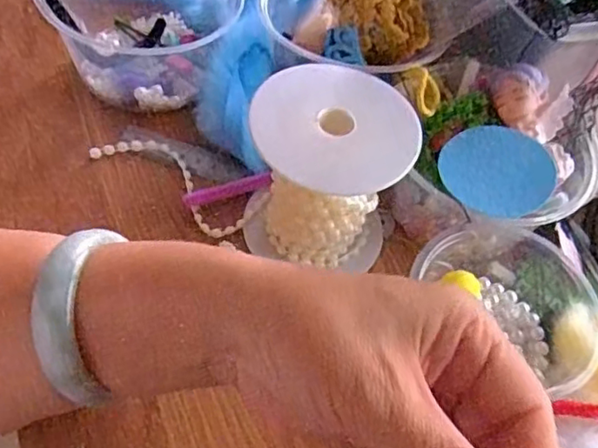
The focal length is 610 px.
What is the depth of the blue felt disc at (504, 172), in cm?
31.4
